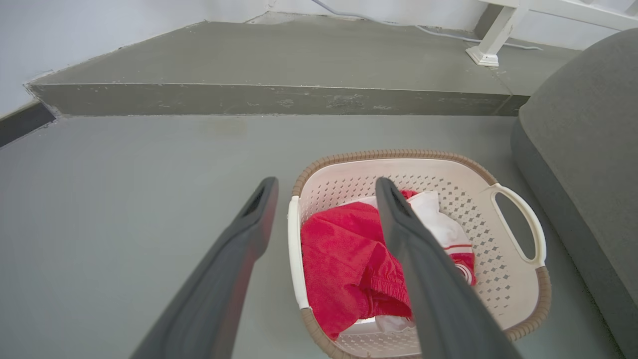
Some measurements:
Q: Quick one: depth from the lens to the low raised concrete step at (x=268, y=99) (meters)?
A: Around 0.496 m.
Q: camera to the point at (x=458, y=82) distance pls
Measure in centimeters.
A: The camera is 58.0 cm from the point at (x=458, y=82).
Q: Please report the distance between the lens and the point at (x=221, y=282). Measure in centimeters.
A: Close to 6.2 cm.
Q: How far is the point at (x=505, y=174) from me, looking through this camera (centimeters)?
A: About 52.2 cm.
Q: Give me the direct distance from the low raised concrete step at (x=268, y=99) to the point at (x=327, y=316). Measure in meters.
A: About 0.399 m apart.
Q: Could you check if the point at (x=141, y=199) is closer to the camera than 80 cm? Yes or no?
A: Yes
